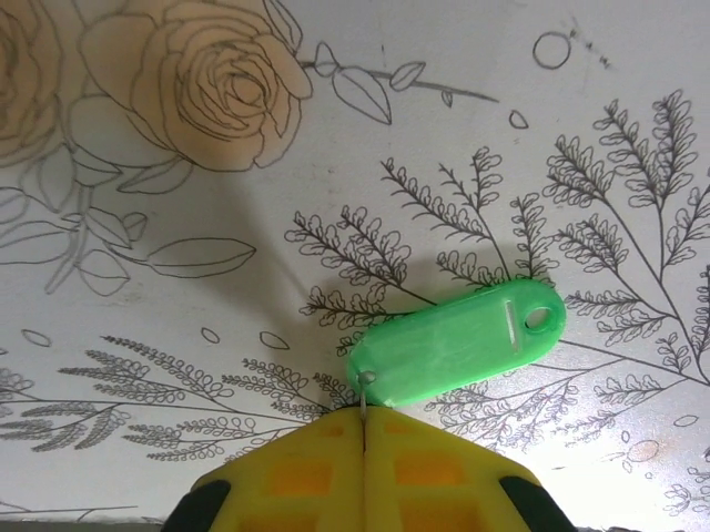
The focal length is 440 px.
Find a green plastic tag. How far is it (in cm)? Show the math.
Pixel: (464, 340)
Opposite edges: (349, 379), (564, 307)
Apparent size = √((564 − 349)² + (379 − 307)²) = 227 px
Actual size ≈ 4.9 cm
Depth = focal length × actual size ÷ apparent size = 440 × 4.9 ÷ 227 = 9.5 cm
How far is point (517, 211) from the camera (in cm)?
8.3
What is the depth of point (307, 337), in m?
0.09
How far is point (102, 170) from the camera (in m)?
0.07
